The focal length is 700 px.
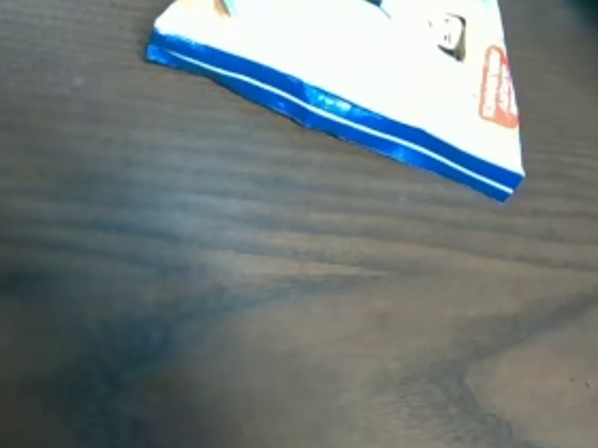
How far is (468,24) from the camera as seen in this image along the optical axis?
9.73 inches

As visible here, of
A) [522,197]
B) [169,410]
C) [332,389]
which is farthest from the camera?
[522,197]

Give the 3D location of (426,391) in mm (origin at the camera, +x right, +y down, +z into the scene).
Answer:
(39, 52, 219)

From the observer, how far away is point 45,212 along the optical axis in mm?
196

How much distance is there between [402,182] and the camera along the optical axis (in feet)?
0.819

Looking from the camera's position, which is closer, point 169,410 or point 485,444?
point 169,410

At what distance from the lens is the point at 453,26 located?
0.800ft

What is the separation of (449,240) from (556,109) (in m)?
0.088

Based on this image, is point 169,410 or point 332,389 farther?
point 332,389

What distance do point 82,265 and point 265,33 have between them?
9.4 cm

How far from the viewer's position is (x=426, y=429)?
213 mm

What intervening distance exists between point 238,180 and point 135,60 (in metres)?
0.054

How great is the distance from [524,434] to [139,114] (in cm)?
16.0

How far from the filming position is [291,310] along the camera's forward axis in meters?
0.213

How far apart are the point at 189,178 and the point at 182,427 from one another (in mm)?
77

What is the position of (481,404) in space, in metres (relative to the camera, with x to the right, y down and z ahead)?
(0.057, 0.057, 0.225)

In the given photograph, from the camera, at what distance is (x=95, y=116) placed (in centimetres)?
21.5

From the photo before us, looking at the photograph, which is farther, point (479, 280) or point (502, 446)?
point (479, 280)

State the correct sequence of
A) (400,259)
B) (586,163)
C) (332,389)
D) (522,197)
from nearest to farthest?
1. (332,389)
2. (400,259)
3. (522,197)
4. (586,163)

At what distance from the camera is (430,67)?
239mm

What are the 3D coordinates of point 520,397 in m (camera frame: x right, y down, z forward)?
(0.071, 0.056, 0.231)

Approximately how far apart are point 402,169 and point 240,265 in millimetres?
74

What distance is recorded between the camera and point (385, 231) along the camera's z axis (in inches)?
9.38
